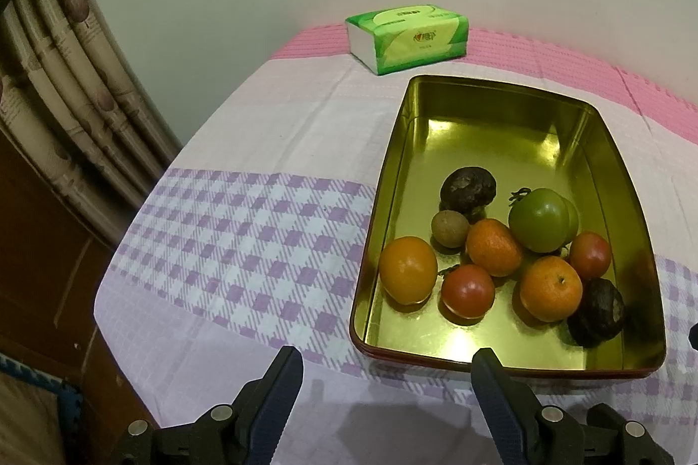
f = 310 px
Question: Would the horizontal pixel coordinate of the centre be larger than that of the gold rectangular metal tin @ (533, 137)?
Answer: No.

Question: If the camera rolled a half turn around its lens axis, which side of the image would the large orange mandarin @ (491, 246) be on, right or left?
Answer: Left.

